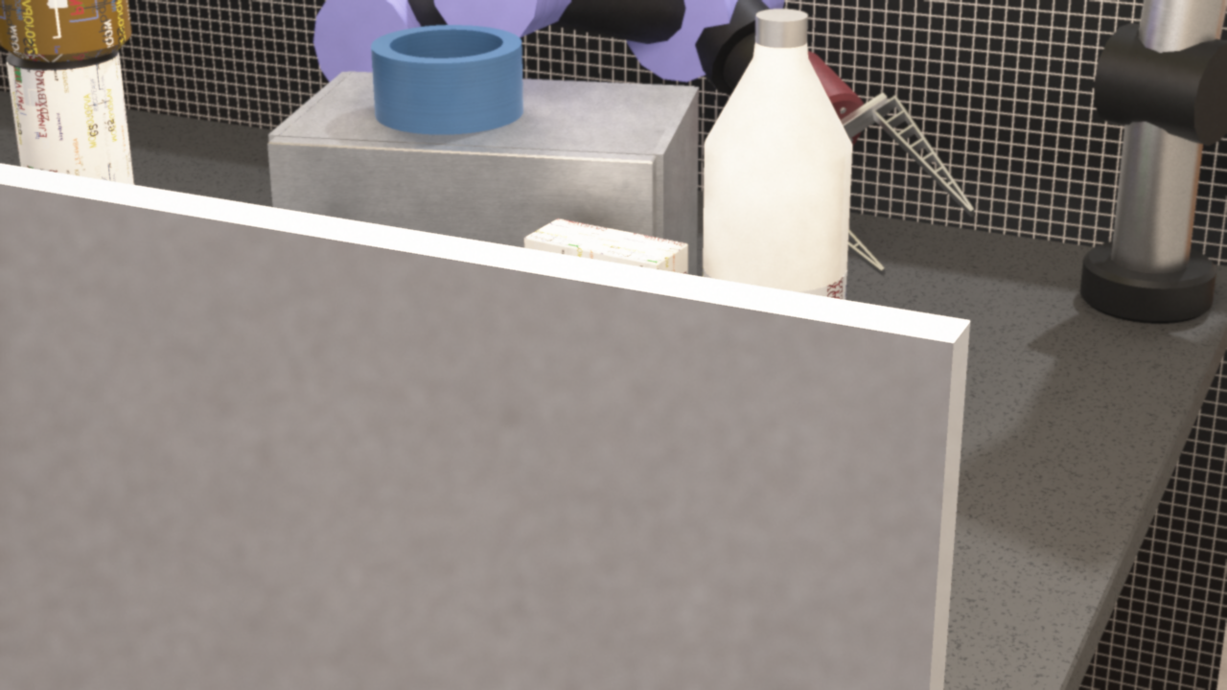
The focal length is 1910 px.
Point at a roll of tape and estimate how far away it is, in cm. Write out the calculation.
Position in the image: (448, 82)
Opposite edges: (372, 83), (522, 75)
Size in the image = √((522 − 372)² + (83 − 75)²) = 150 px
True size ≈ 9.9 cm
Distance from the camera = focal length × true size ÷ size in the image = 1910 × 9.9 ÷ 150 = 126.1 cm
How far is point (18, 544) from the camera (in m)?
0.851
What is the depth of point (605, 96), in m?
1.334
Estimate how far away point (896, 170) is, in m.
1.817
